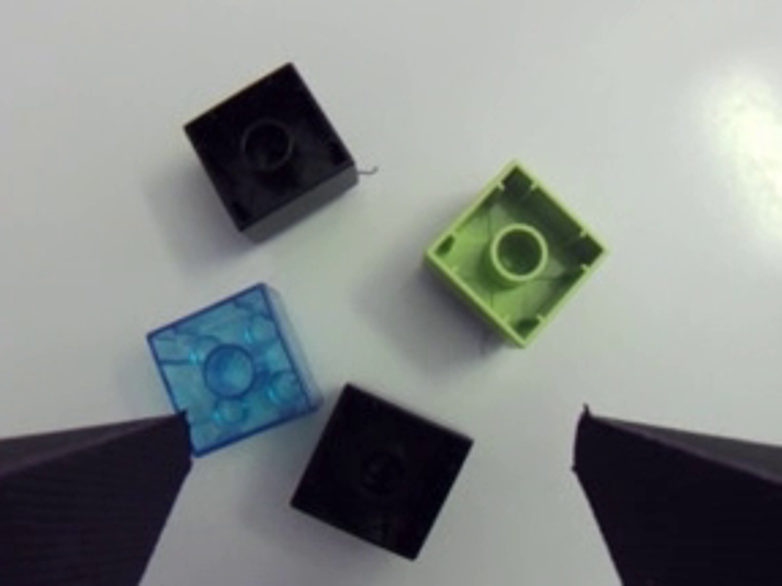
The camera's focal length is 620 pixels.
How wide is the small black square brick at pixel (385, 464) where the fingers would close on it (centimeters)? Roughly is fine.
3 cm

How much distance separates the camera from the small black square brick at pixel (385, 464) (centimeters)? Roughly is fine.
14 cm

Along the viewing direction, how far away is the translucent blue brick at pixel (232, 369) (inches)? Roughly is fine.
5 in

